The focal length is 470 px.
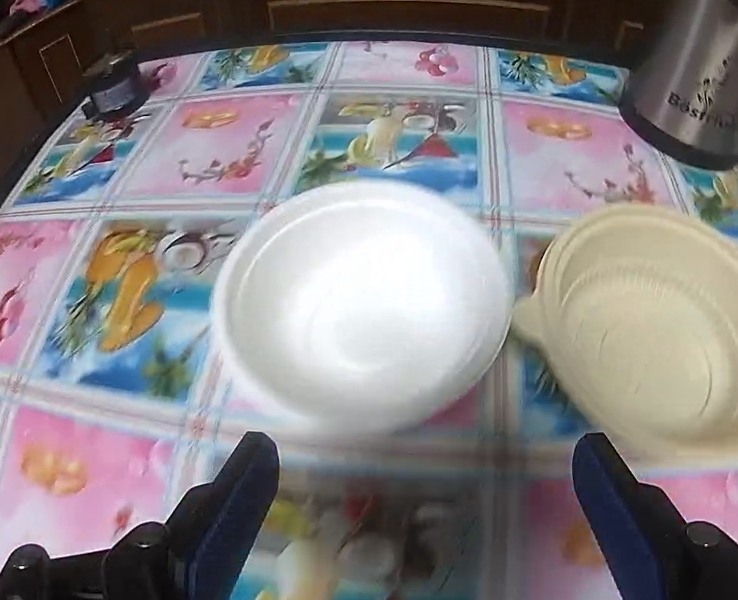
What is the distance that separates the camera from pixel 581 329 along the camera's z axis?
23.2 centimetres

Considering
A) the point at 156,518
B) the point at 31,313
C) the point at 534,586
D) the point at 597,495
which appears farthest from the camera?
the point at 31,313

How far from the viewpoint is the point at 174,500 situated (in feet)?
0.65

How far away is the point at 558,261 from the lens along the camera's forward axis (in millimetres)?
207

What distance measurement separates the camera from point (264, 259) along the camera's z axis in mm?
226

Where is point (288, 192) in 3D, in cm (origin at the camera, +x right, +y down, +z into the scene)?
(-5.4, -7.1, 30.7)

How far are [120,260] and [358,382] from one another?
186 millimetres

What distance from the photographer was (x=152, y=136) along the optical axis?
0.37 metres

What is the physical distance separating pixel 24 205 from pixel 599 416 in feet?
1.51

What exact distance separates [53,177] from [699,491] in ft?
1.74

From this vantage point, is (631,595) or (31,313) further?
(31,313)

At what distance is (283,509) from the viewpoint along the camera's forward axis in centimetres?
19.4

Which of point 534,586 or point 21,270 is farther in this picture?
point 21,270

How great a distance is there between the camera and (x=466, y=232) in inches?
8.55

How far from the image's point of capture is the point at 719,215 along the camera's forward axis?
10.93 inches

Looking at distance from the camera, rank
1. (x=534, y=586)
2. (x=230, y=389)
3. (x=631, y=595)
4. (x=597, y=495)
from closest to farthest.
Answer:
(x=631, y=595) < (x=597, y=495) < (x=534, y=586) < (x=230, y=389)

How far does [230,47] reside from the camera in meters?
0.45

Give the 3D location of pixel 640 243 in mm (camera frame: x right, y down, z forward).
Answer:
(147, -32, 226)

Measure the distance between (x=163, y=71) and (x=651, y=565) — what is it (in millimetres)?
553

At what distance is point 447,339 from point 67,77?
4.646 ft

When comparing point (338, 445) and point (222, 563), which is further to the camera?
point (338, 445)

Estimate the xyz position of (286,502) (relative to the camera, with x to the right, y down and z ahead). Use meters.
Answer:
(-0.038, 0.089, 0.196)

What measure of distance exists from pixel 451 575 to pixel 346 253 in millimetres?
163
